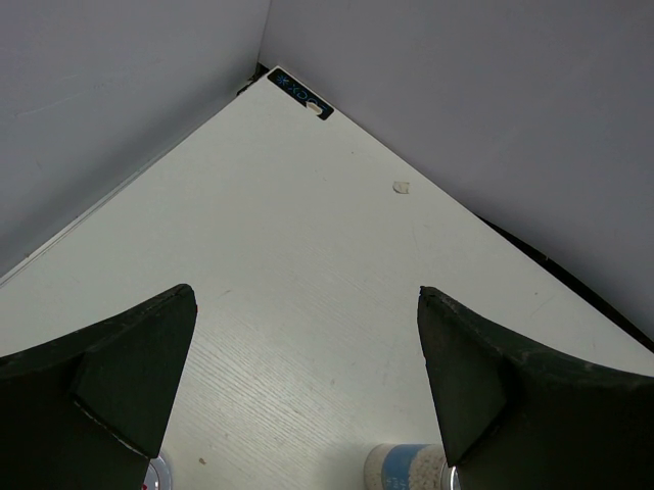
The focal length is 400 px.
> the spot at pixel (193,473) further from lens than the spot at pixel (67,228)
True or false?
False
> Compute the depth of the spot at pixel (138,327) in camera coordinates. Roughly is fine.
102 mm
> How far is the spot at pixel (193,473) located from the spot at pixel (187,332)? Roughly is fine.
293 mm
